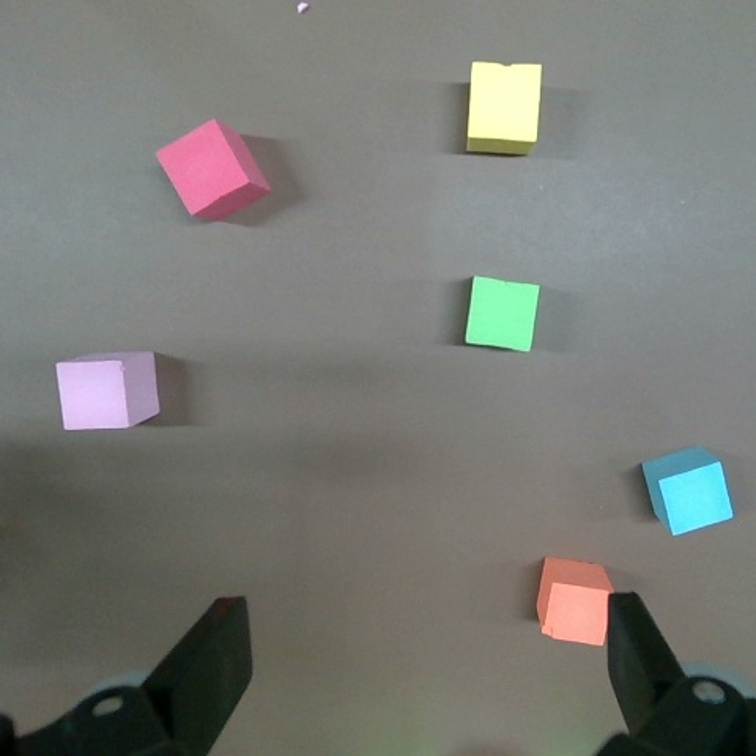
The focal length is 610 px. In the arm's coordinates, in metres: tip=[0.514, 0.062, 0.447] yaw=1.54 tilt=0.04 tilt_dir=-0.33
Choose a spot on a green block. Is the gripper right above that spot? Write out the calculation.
Green block: pixel (503, 306)
Going straight down, the gripper lands at: (460, 369)
Offset right in the image ≈ 0.040 m
Offset up in the image ≈ 0.063 m
Image right, in the arm's axes = (cos(yaw), sin(yaw)) = (cos(1.54), sin(1.54)) = (0.031, 1.000)
Image up, in the arm's axes = (-sin(yaw), cos(yaw)) = (-1.000, 0.031)
Move = offset right × image right + offset up × image up = 0.040 × (0.031, 1.000) + 0.063 × (-1.000, 0.031) = (-0.062, 0.042) m
Goal = tip + move = (0.514, 0.062) + (-0.062, 0.042) = (0.452, 0.104) m
Distance to move = √((-0.062)² + 0.042²) = 0.075 m
Lined up (within 0.02 m)? 0.075 ≥ 0.02, so no
